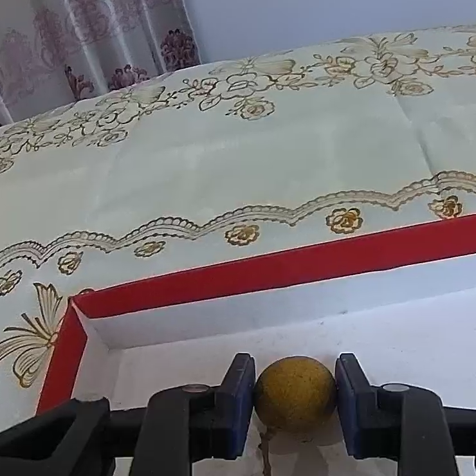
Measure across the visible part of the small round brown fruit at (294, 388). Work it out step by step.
True size ≈ 2.3 cm
Opposite edges: (294, 356), (294, 431)
Size in the image = 431 - 356 = 75 px
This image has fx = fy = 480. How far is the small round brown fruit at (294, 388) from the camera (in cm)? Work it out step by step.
Depth = focal length · true size / size in the image = 480 · 2.3 / 75 = 14.7 cm
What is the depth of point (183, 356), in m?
0.19
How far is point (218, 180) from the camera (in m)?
0.29
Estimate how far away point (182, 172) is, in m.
0.30
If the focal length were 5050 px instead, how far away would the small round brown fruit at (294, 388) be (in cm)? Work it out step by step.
Depth = focal length · true size / size in the image = 5050 · 2.3 / 75 = 154.9 cm
